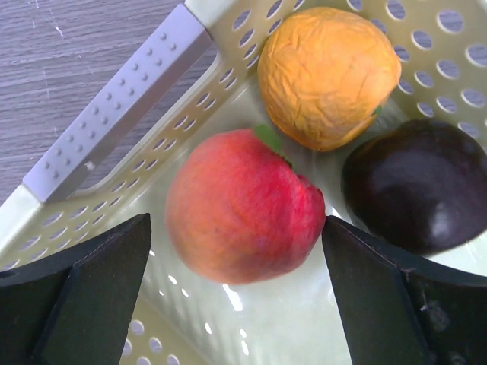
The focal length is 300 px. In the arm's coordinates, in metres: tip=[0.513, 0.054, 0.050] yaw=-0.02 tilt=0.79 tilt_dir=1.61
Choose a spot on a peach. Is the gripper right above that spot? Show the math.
Peach: pixel (243, 205)
Going straight down, the gripper lands at: (235, 221)
Gap right in the picture ≈ 0.006 m
Gap up in the picture ≈ 0.013 m
Picture right, in the arm's axes = (cos(yaw), sin(yaw)) = (cos(-0.02), sin(-0.02)) = (1.000, -0.020)
Picture up, in the arm's axes = (-sin(yaw), cos(yaw)) = (0.020, 1.000)
Move = gap right * picture right + gap up * picture up = 0.006 * (1.000, -0.020) + 0.013 * (0.020, 1.000) = (0.006, 0.013) m
Goal = tip + move = (0.513, 0.054) + (0.006, 0.013) = (0.519, 0.067) m
Distance to move = sqrt(0.006^2 + 0.013^2) = 0.014 m
Lined up (within 0.02 m)? 0.014 < 0.02, so yes
